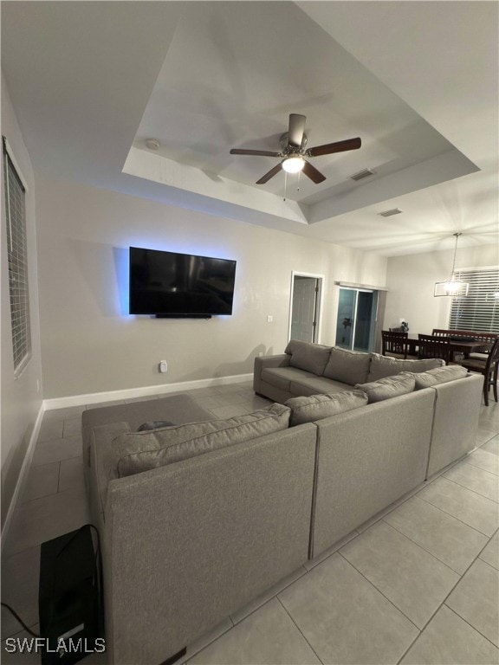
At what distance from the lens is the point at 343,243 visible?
5.88 m

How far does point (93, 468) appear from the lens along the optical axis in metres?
1.49

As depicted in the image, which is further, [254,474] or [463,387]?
[463,387]

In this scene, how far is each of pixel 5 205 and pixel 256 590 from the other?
8.63 ft

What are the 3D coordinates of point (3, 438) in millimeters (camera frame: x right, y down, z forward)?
(-1446, 625, 1587)

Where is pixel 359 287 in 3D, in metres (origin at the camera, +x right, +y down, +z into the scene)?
(2.73, -1.10, 6.67)

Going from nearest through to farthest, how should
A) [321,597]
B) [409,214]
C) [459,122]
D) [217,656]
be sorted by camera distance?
[217,656]
[321,597]
[459,122]
[409,214]

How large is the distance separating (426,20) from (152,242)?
132 inches

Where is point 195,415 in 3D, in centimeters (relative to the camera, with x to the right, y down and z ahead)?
(-42, 65, 211)

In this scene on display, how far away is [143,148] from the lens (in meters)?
3.03

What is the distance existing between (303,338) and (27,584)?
5490 millimetres

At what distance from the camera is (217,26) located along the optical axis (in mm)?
1700

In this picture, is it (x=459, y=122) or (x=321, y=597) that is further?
(x=459, y=122)

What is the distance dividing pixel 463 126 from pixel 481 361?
11.6 feet

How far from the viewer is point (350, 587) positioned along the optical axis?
4.51 ft

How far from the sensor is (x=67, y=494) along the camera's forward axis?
6.40 ft

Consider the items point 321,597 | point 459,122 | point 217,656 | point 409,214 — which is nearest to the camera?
point 217,656

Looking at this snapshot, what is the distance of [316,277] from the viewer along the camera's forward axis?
5.73 meters

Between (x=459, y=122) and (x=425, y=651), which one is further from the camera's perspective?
(x=459, y=122)

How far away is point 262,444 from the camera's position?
1.16 meters

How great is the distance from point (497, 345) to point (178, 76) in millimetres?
4913

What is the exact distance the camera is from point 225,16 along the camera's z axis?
5.39ft

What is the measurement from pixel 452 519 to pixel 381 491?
58cm
